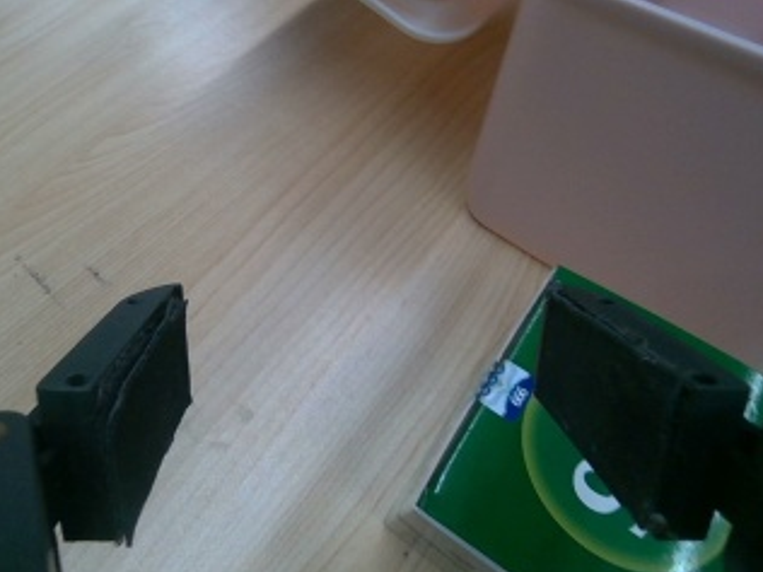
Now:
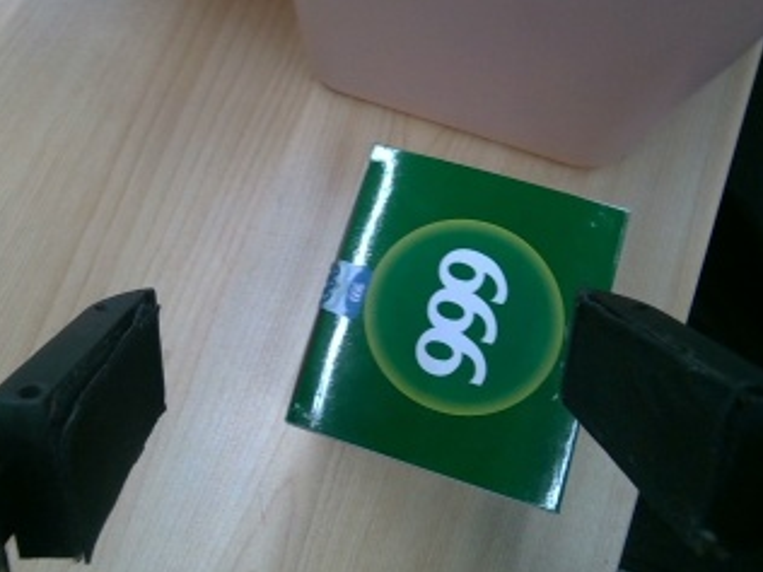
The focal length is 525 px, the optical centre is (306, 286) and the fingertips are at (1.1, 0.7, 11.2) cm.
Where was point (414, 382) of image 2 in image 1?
[569, 512]
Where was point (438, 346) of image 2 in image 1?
[599, 480]
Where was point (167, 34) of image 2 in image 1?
[339, 133]
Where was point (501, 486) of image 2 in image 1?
out of view
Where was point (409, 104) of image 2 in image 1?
[550, 255]
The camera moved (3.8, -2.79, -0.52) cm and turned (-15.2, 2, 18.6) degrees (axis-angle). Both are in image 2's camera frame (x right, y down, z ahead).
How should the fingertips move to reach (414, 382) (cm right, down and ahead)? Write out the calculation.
Same point in image 1: (569, 512)
Lens distortion: small
Corrected for the turn = (569, 512) rotated by (15.2, -2, -18.6) degrees = (566, 277)
Disparity in x = 566 - 414 = 152 px
Pixels from centre = 566 - 306 = 260 px
Depth = (focal length * move right - pixels from centre * move ahead) / disparity = (525 * 3.8 - 260 * (-0.52)) / 152 = (1995 - (-135.2)) / 152 = 2130.2 / 152 = 14.0 cm
Right of the camera = (x - centre x) * depth / focal length = (414 - 306) * 14.0 / 525 = 2.9 cm
Down from the camera = (y - centre y) * depth / focal length = (382 - 286) * 14.0 / 525 = 2.6 cm
Offset = (right, down, depth) - fingertips = (2.9, 2.6, 14.0) - (1.1, 0.7, 11.2) = (1.8, 1.9, 2.8) cm
Between the fingers? no
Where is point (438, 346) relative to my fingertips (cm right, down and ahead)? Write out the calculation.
Same point in image 1: (599, 480)
Lens distortion: small
Corrected for the turn = (599, 480) rotated by (15.2, -2, -18.6) degrees = (588, 240)
Disparity in x = 588 - 438 = 150 px
Pixels from centre = 588 - 306 = 282 px
Depth = (focal length * move right - pixels from centre * move ahead) / disparity = (525 * 3.8 - 282 * (-0.52)) / 150 = (1995 - (-146.64)) / 150 = 2141.64 / 150 = 14.3 cm
Right of the camera = (x - centre x) * depth / focal length = (438 - 306) * 14.3 / 525 = 3.6 cm
Down from the camera = (y - centre y) * depth / focal length = (346 - 286) * 14.3 / 525 = 1.6 cm
Offset = (right, down, depth) - fingertips = (3.6, 1.6, 14.3) - (1.1, 0.7, 11.2) = (2.5, 0.9, 3.1) cm
Between the fingers? no
